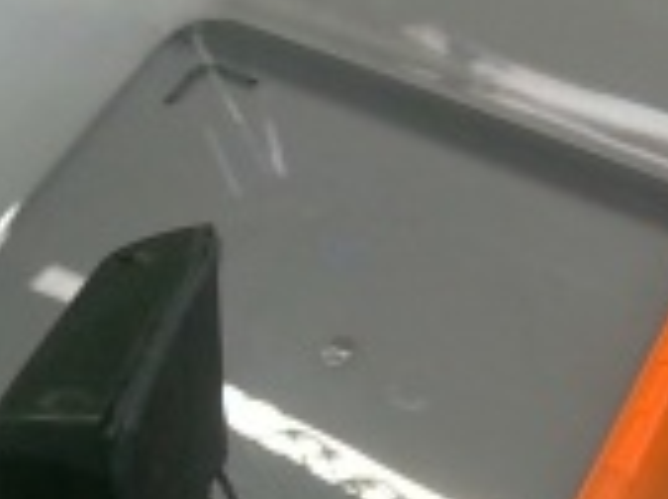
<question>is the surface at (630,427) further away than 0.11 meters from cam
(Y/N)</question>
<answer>Y.</answer>
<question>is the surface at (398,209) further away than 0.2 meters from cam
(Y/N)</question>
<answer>Y.</answer>
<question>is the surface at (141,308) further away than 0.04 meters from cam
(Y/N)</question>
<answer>Y.</answer>
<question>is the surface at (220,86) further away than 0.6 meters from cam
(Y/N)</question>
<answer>N.</answer>
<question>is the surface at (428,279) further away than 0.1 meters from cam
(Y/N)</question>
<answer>Y.</answer>
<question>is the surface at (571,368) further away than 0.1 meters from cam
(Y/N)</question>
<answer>Y.</answer>
